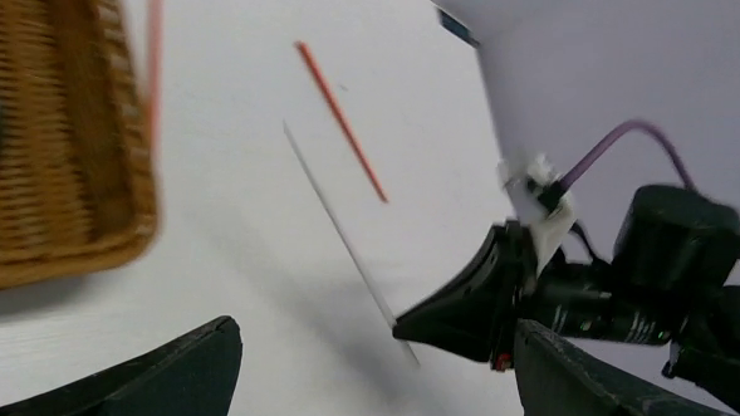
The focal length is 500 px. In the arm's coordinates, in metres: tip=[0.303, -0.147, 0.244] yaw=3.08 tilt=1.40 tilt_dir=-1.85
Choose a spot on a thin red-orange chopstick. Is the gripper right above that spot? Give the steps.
Thin red-orange chopstick: at (303, 48)
Where the gripper would land: (75, 400)
Gap right in the image ≈ 0.120 m
Gap up in the image ≈ 0.370 m
Image right, in the arm's axes = (cos(yaw), sin(yaw)) = (cos(3.08), sin(3.08)) = (-0.998, 0.062)
Image up, in the arm's axes = (-sin(yaw), cos(yaw)) = (-0.062, -0.998)
Move = gap right · image right + gap up · image up = 0.120 · (-0.998, 0.062) + 0.370 · (-0.062, -0.998) = (-0.143, -0.362) m
New position = tip + move = (0.303, -0.147) + (-0.143, -0.362) = (0.160, -0.509) m
Length of the move = √((-0.143)² + (-0.362)²) = 0.389 m
Lined up (within 0.02 m)? 0.389 ≥ 0.02, so no
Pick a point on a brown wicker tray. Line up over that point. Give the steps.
Brown wicker tray: at (77, 177)
Where the gripper would land: (75, 400)
Gap right in the image ≈ -0.036 m
Gap up in the image ≈ 0.128 m
Image right, in the arm's axes = (cos(yaw), sin(yaw)) = (cos(3.08), sin(3.08)) = (-0.998, 0.062)
Image up, in the arm's axes = (-sin(yaw), cos(yaw)) = (-0.062, -0.998)
Move = gap right · image right + gap up · image up = -0.036 · (-0.998, 0.062) + 0.128 · (-0.062, -0.998) = (0.028, -0.130) m
New position = tip + move = (0.303, -0.147) + (0.028, -0.130) = (0.331, -0.277) m
Length of the move = √(0.028² + (-0.130)²) = 0.133 m
Already lined up (within 0.02 m)? 0.133 ≥ 0.02, so no
